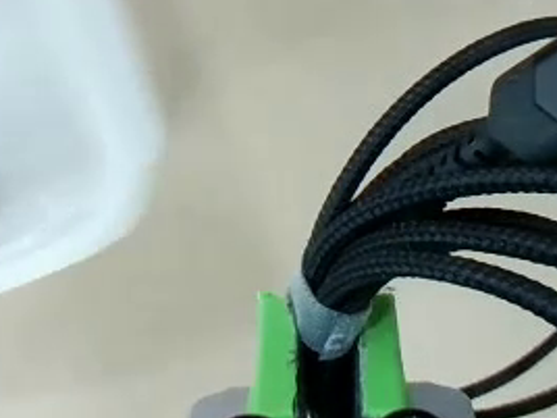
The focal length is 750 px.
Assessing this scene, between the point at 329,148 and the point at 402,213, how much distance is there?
255mm

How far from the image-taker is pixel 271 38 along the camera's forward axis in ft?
1.197

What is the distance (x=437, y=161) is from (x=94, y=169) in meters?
0.292

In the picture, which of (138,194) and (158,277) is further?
(158,277)

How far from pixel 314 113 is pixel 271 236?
6.8 cm

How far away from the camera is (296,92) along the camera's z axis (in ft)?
1.213

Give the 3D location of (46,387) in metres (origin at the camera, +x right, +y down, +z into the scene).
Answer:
(-0.143, 0.111, 0.442)

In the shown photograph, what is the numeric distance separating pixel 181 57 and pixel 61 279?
14.6cm

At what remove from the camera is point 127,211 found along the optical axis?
0.287 m

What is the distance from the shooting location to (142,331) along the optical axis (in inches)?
16.52

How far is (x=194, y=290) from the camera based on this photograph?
1.336 ft

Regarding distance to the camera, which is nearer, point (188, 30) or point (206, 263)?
point (188, 30)

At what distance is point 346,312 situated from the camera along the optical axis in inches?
5.25

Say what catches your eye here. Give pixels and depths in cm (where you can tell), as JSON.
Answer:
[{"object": "container", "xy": [117, 161], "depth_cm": 27.5}, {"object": "grey band", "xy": [329, 317]}]

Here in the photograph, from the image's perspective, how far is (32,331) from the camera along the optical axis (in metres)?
0.433

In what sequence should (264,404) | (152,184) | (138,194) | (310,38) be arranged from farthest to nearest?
(152,184) > (310,38) > (138,194) > (264,404)

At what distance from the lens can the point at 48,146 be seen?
1.268 feet

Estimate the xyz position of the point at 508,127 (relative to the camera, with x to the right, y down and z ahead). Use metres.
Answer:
(0.034, -0.012, 0.109)
